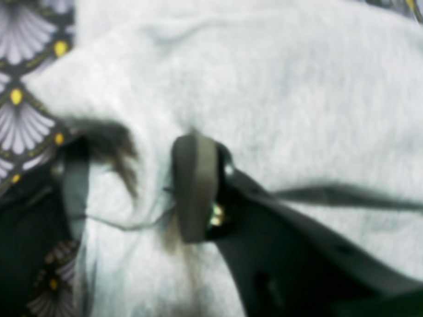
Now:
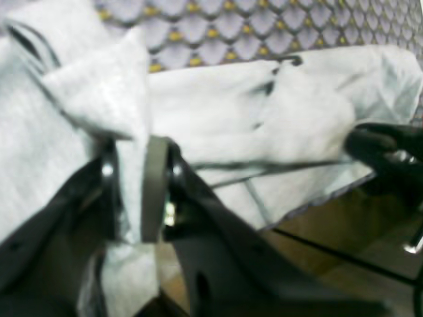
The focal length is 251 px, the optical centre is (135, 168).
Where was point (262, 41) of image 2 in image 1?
out of view
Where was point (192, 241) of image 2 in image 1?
on the gripper
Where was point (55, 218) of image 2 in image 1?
on the gripper
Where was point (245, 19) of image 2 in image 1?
out of view
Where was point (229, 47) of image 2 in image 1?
out of view
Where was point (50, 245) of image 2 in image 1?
on the gripper
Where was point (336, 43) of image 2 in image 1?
out of view
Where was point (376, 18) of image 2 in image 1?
out of view
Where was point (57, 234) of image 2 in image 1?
on the gripper
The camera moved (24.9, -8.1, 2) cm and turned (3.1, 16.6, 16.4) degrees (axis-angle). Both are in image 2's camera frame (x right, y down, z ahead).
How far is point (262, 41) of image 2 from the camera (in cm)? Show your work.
Same point in image 1: out of view, so can't triangulate
Estimated depth ≈ 22.7 cm
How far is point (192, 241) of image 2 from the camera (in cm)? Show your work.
Same point in image 1: it moves with the camera, so can't triangulate
Estimated depth ≈ 8.3 cm
